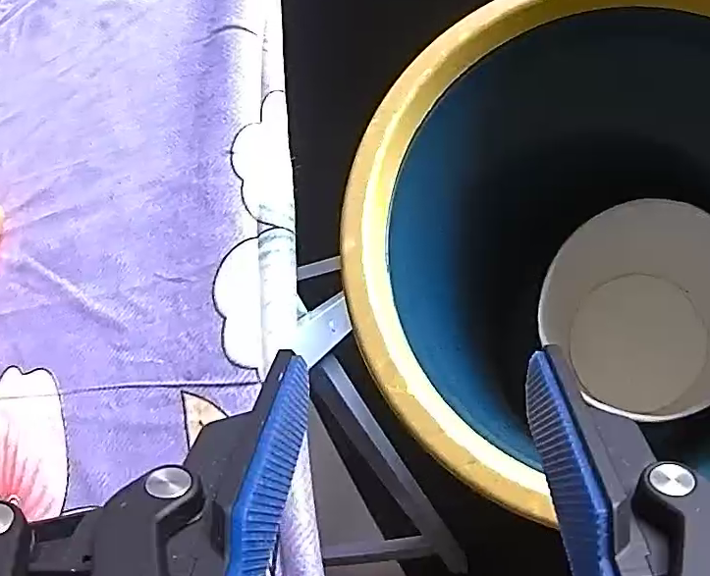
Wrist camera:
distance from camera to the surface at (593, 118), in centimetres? 29.2 cm.
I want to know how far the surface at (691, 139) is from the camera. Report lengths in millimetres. 279 mm.
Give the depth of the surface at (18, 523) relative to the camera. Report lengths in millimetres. 72 mm.
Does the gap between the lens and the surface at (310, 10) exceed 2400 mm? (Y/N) N.
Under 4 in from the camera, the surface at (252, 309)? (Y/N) N.
